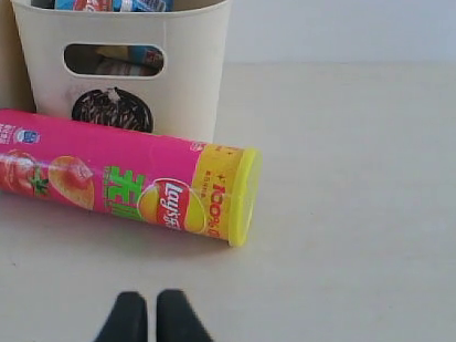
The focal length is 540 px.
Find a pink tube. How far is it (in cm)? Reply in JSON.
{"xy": [115, 175], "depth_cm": 38.4}
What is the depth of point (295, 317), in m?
0.345
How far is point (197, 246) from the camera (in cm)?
40.0
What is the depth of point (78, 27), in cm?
39.2
